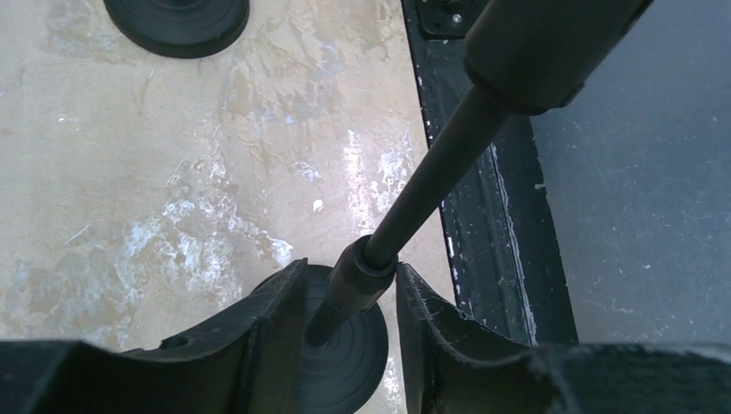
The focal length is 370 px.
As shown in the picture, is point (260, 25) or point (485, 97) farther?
point (260, 25)

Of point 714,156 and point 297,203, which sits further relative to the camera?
point 714,156

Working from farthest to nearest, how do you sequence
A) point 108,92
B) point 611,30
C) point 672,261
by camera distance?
point 672,261 > point 108,92 > point 611,30

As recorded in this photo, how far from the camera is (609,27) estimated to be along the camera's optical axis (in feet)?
0.209

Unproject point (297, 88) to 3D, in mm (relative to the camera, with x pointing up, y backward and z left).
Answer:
(106, -322, 64)

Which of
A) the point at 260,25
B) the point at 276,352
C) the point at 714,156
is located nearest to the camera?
the point at 276,352

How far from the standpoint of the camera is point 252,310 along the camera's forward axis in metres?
0.093

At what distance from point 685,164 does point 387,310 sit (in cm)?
38.6

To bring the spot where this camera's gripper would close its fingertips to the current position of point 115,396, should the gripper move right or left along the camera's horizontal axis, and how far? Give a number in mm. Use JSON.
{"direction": "left", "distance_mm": 19}

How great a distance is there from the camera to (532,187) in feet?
1.165

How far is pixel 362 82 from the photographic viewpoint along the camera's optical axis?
34.0 cm

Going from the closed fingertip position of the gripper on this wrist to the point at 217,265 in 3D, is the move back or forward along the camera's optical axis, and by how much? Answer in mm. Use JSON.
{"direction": "forward", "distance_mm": 127}

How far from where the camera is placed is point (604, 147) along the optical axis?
1.276ft

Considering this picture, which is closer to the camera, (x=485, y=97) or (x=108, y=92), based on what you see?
(x=485, y=97)

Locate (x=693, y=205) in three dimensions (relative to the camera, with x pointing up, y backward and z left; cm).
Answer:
(0.5, -40.6, -35.7)

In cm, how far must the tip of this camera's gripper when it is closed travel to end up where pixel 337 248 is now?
15.5

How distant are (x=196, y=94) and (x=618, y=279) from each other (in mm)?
421

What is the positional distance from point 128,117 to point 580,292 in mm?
414

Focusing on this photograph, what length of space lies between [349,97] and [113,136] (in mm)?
189

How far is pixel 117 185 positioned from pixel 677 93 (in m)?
0.589

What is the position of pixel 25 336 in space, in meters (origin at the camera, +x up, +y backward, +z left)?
(-0.081, -0.237, 0.223)

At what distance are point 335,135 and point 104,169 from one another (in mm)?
176

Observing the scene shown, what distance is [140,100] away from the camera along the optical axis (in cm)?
28.5

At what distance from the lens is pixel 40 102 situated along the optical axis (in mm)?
267

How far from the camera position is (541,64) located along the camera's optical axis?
0.069m

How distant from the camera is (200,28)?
11.69 inches

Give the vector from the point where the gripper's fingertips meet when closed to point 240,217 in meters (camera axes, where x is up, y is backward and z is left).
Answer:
(0.018, -0.139, 0.093)
